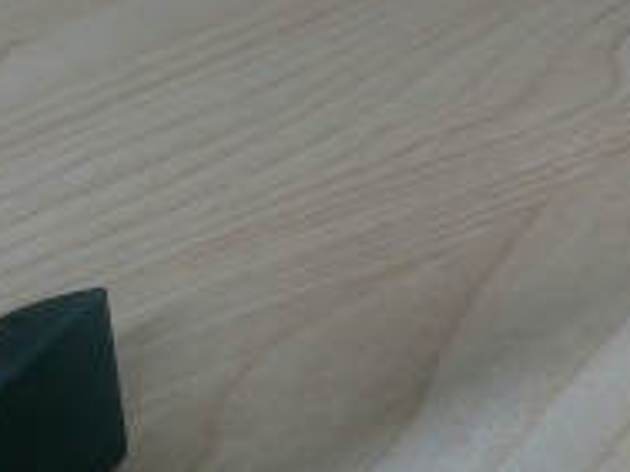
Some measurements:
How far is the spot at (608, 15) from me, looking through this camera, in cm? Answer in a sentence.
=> In camera coordinates, the spot at (608, 15) has a depth of 18.0 centimetres.
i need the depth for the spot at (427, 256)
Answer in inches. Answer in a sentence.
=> The spot at (427, 256) sits 5.3 inches from the camera.
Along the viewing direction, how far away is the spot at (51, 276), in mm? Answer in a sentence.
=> The camera sees the spot at (51, 276) at a depth of 140 millimetres.
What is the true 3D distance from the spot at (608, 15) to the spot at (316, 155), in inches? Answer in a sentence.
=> The actual distance between the spot at (608, 15) and the spot at (316, 155) is close to 3.5 inches.
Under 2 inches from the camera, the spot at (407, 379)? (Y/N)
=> N
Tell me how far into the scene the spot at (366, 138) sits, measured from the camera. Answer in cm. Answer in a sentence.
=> The range from the camera to the spot at (366, 138) is 15.7 centimetres.
